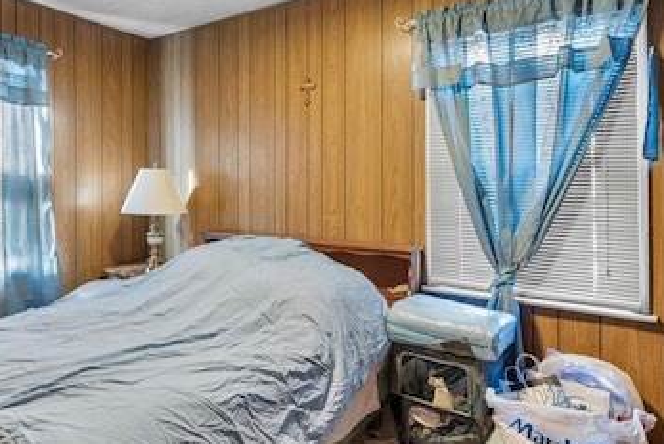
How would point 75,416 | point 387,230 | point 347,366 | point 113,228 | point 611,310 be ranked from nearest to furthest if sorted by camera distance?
point 75,416, point 347,366, point 611,310, point 387,230, point 113,228

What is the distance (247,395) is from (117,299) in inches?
46.8

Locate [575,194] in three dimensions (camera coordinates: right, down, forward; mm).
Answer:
(1121, -150, 2668)

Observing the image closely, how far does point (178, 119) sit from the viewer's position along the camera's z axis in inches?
151

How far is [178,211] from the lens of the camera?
3464 mm

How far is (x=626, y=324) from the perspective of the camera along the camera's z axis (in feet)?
8.63

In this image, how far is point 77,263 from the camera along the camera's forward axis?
3.49 meters

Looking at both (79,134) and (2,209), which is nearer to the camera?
(2,209)

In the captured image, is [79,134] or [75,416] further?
[79,134]

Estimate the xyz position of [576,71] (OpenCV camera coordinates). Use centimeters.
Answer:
(110, -71, 255)

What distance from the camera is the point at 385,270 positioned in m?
3.09

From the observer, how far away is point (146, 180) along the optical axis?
344cm

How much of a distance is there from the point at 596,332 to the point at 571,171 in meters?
0.77

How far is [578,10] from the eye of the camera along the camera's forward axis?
8.29 feet

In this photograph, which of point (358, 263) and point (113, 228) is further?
point (113, 228)

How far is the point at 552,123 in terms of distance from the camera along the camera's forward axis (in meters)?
2.62

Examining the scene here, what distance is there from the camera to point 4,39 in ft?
9.18

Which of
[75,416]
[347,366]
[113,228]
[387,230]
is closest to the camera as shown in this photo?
[75,416]

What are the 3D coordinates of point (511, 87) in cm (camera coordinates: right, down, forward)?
(86, -68, 267)

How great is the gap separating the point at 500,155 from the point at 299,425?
1664mm

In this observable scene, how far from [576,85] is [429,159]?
2.51 ft

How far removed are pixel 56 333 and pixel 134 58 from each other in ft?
8.52

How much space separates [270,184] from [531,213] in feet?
5.27
